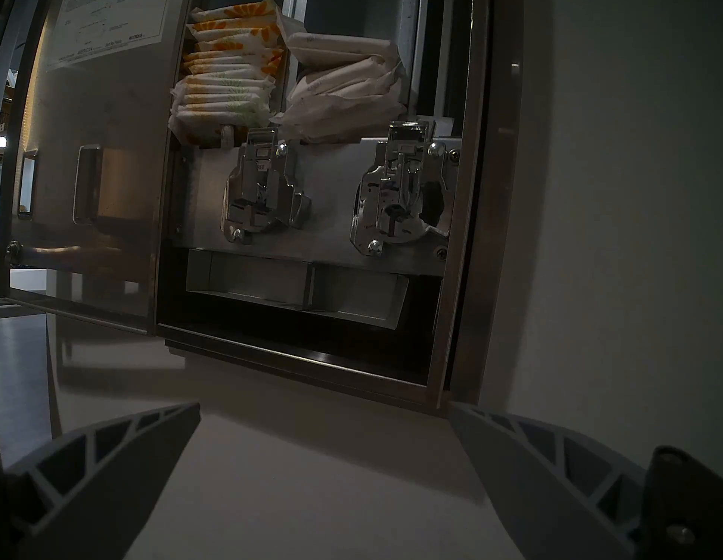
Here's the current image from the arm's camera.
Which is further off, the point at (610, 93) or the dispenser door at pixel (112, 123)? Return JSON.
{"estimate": "dispenser door at pixel (112, 123)"}

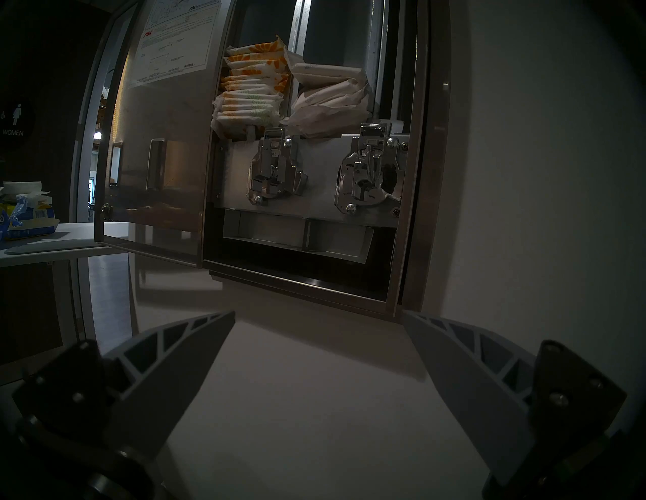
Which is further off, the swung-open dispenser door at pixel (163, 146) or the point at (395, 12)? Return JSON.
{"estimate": "swung-open dispenser door at pixel (163, 146)"}

